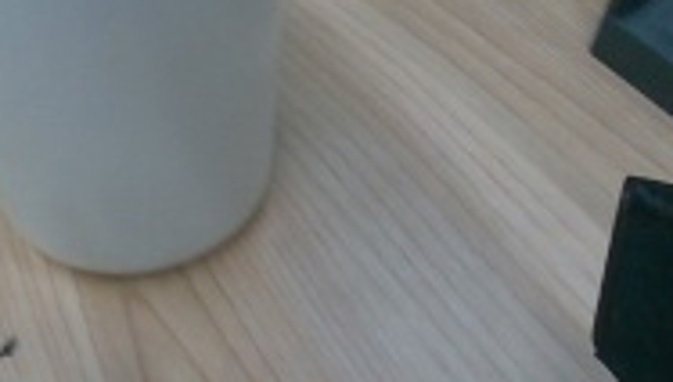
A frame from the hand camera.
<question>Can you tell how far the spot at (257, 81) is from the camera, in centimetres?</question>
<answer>~14.8 centimetres</answer>
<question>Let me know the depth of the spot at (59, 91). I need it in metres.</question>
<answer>~0.124 metres</answer>
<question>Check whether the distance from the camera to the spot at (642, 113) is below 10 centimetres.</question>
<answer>no</answer>
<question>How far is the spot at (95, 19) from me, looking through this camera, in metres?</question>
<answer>~0.114 metres</answer>
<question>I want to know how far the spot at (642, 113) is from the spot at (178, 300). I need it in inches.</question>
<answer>~5.1 inches</answer>
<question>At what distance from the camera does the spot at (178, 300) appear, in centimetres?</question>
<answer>~16.6 centimetres</answer>
